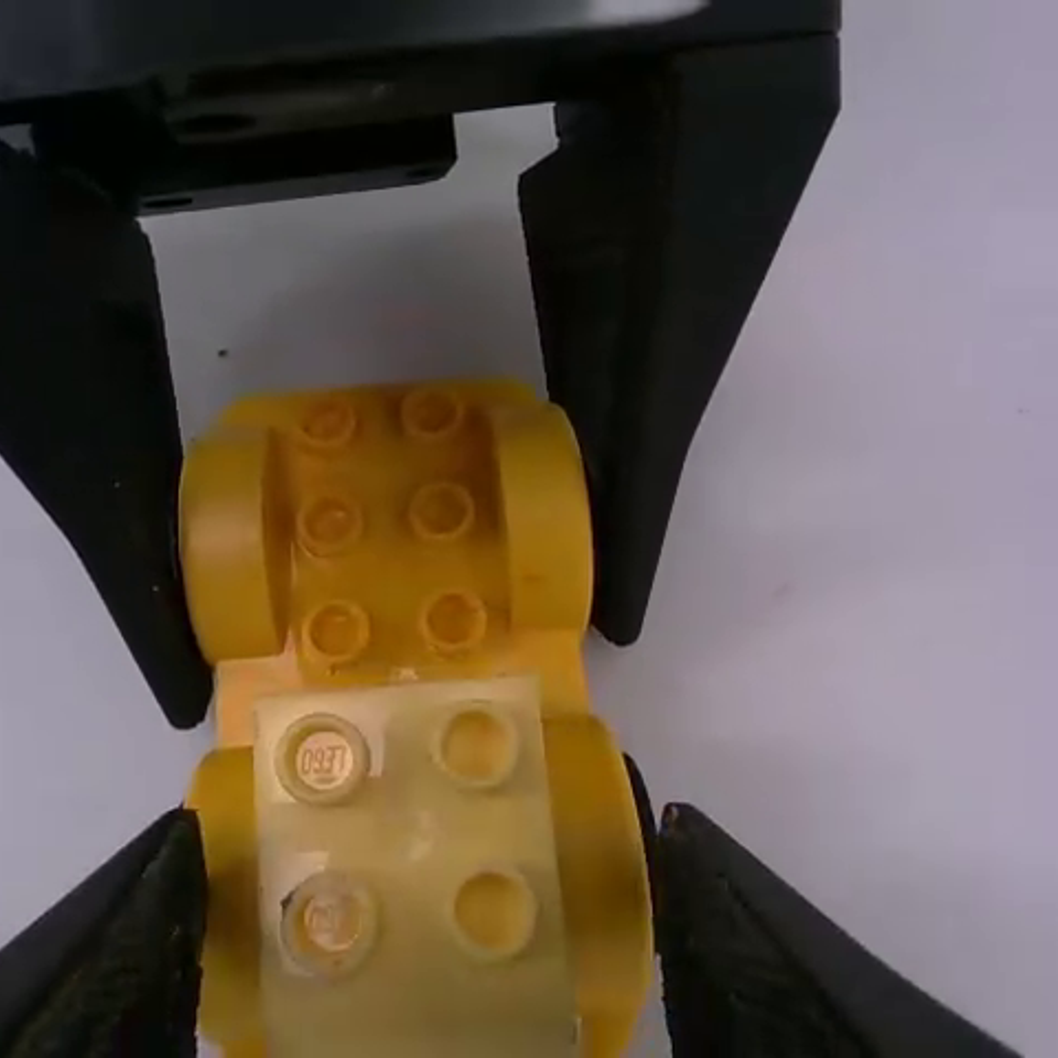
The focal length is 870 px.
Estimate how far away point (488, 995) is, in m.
0.088
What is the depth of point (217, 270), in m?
0.169
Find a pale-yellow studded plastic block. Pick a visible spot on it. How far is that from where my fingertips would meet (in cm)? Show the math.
Where the fingertips would meet: at (434, 856), depth ≈ 9.5 cm
Pale-yellow studded plastic block: at (413, 931), depth ≈ 8.9 cm
Forward = object depth - fingertip depth = 8.9 - 9.5 = -0.6 cm
Right of the fingertips ≈ -0.2 cm
Down from the fingertips ≈ 0.6 cm
Total distance = √(forward² + right² + down²) = √((-0.6)² + (-0.2)² + 0.6²) = 0.9 cm
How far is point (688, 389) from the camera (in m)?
0.108
